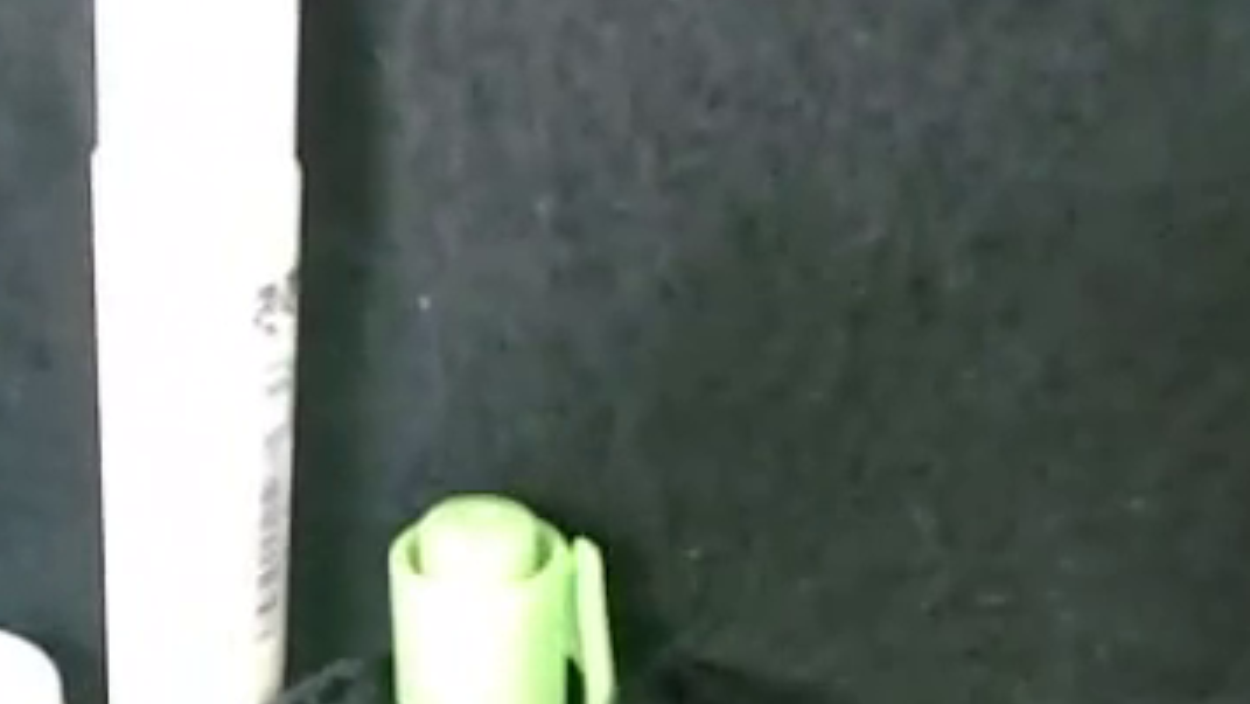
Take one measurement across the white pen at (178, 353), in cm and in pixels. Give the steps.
Real size: about 1.3 cm
Edges: (96, 353), (295, 353)
Size in pixels = 295 - 96 = 199 px
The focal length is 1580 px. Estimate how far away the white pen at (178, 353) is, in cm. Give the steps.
Distance = focal length * real size / size in pixels = 1580 * 1.3 / 199 = 10.3 cm
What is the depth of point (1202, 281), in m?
0.11
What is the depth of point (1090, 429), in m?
0.11
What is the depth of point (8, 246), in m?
0.11
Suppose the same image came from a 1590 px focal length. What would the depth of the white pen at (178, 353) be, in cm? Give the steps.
Distance = focal length * real size / size in pixels = 1590 * 1.3 / 199 = 10.4 cm
